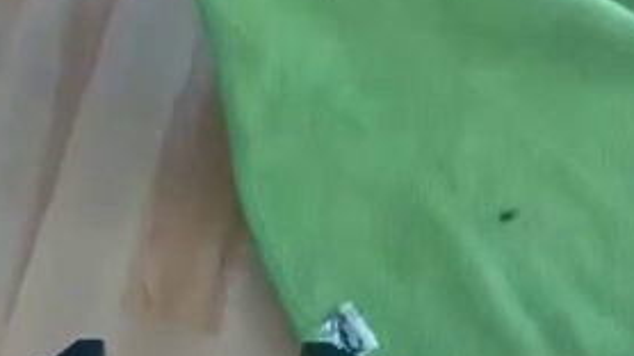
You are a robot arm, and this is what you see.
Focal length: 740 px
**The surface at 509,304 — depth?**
The surface at 509,304 is at a depth of 31.4 centimeters.

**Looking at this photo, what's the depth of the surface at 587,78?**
The distance between the lens and the surface at 587,78 is 37.1 centimeters.

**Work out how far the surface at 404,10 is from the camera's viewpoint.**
The distance between the lens and the surface at 404,10 is 32.8 centimeters.

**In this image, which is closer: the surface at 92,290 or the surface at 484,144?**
When the surface at 92,290 and the surface at 484,144 are compared by distance to the camera, the closer is the surface at 92,290.

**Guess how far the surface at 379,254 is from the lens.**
The surface at 379,254 has a depth from the camera of 31.9 centimeters.

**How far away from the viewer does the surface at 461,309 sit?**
The distance from the camera to the surface at 461,309 is 31.2 centimeters.

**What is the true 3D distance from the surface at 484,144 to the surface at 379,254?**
The straight-line distance between the surface at 484,144 and the surface at 379,254 is 7.1 centimeters.

